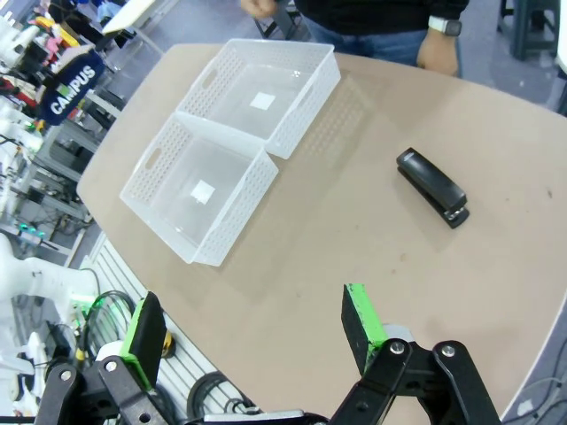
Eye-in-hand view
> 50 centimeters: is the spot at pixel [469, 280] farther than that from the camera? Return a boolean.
False
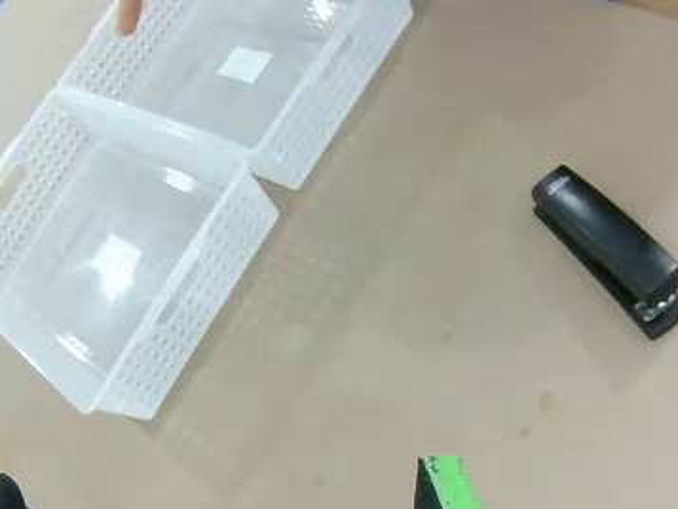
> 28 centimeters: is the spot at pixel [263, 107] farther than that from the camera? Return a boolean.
True
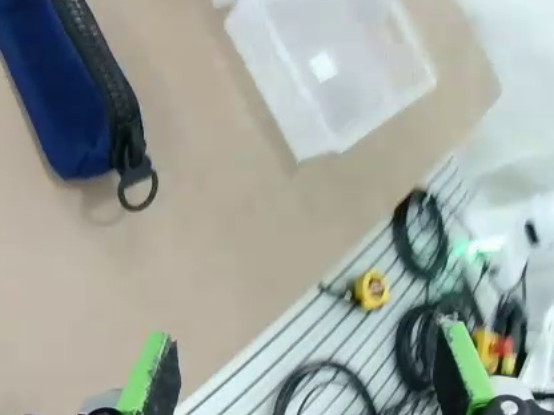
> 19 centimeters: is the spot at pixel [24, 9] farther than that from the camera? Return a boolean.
True
